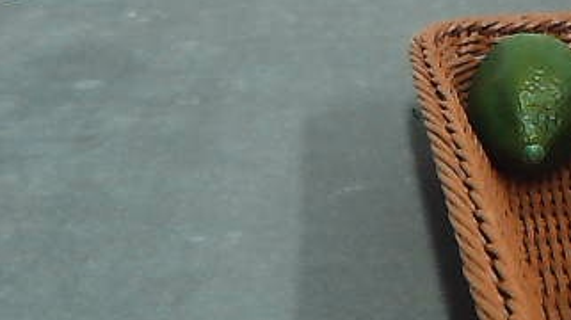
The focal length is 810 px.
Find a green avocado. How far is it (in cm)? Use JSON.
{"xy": [527, 104], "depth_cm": 36.0}
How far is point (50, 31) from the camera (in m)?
0.606
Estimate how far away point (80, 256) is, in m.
0.357
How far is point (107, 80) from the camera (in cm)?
52.2
